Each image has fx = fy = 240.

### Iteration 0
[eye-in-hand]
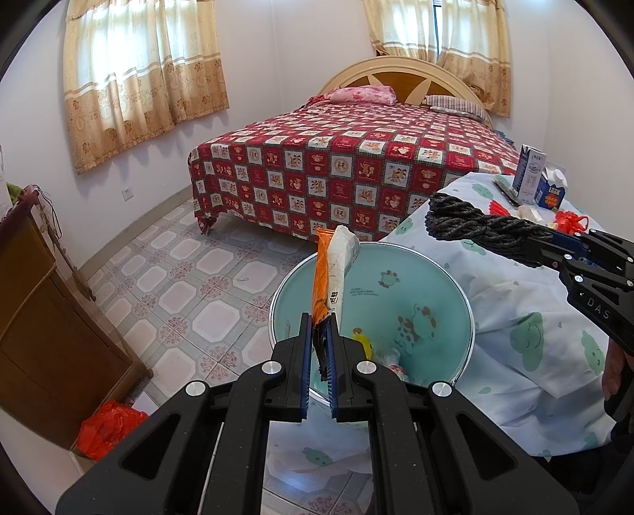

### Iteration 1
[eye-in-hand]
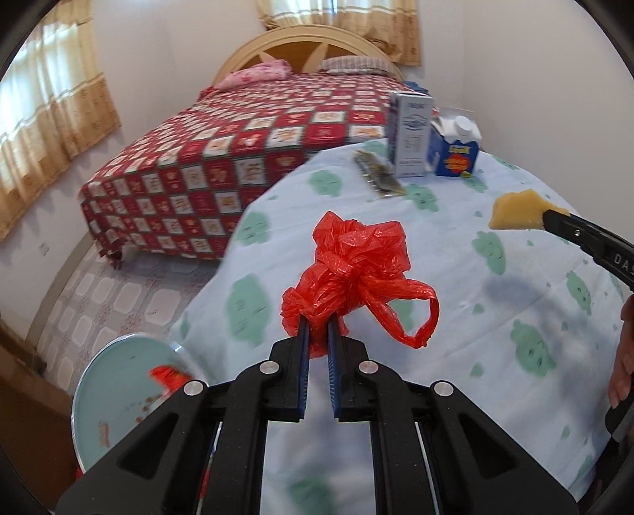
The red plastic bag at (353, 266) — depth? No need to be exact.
120 mm.
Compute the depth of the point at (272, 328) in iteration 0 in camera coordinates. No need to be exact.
227 mm.
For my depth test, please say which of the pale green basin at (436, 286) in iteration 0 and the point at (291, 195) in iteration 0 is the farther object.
The point at (291, 195) in iteration 0.
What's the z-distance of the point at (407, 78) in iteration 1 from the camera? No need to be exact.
1783 mm.
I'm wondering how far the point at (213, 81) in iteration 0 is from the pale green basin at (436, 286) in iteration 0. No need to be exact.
2450 mm.
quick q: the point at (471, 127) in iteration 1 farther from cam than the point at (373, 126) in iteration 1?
No.
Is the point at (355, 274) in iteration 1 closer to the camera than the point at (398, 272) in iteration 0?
Yes.
